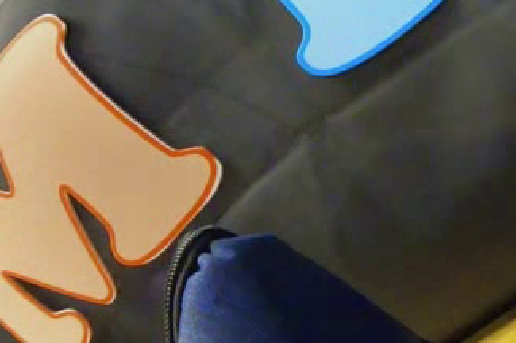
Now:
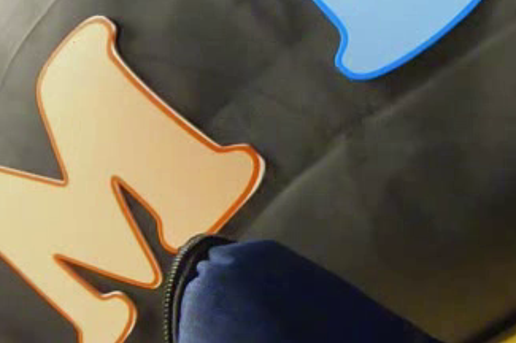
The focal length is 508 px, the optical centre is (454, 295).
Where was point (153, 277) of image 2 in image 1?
[107, 291]
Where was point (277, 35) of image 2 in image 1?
[235, 31]
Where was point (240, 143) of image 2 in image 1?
[195, 146]
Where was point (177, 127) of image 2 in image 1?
[129, 131]
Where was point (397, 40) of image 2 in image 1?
[362, 34]
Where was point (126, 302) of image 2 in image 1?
[79, 319]
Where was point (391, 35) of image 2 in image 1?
[355, 29]
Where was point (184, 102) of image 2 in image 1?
[137, 104]
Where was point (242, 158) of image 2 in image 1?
[197, 161]
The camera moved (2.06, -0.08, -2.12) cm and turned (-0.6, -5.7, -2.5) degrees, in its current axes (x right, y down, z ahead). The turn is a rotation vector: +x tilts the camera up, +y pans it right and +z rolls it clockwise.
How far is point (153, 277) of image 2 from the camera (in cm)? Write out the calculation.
Match in image 1: (107, 291)
Lens distortion: too large to triangulate
Depth by eye: about 48.9 cm
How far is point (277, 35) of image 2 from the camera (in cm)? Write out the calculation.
Match in image 1: (235, 31)
Lens distortion: too large to triangulate
Depth by eye: about 38.8 cm
